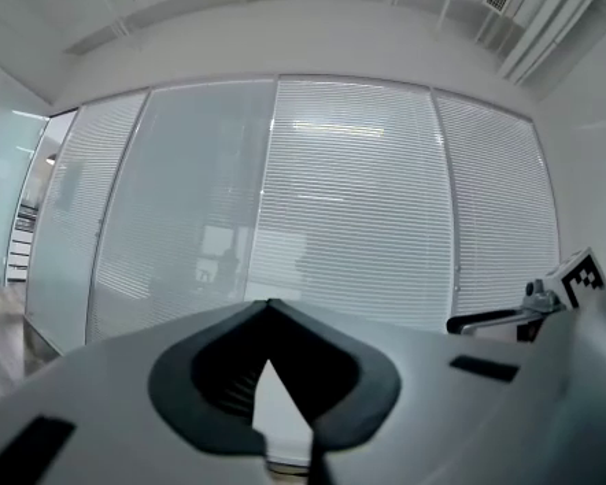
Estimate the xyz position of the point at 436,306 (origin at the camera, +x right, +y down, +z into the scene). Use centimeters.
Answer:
(60.3, 30.0, 88.9)

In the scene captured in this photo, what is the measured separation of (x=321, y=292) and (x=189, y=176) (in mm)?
902

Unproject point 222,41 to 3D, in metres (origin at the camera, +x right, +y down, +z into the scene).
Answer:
(-0.537, -1.466, 0.997)

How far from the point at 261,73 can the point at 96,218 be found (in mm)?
1444

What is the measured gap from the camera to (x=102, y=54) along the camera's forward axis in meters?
1.01

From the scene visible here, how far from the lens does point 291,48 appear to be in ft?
3.22

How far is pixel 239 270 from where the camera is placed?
37.15 inches

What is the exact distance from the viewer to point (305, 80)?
1.01m

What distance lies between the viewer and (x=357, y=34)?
0.98 m

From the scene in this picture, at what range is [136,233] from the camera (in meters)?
0.94

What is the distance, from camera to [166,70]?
38.40 inches

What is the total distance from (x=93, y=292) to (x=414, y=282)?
1.74 metres

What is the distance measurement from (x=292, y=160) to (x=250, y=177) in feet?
0.76

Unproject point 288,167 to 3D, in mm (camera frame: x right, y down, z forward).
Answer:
(-65, -369, 977)

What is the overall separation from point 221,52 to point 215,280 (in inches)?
59.79

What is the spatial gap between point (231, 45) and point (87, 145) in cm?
140.1

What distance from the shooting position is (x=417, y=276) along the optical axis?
0.90 m

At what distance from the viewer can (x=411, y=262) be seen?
909mm
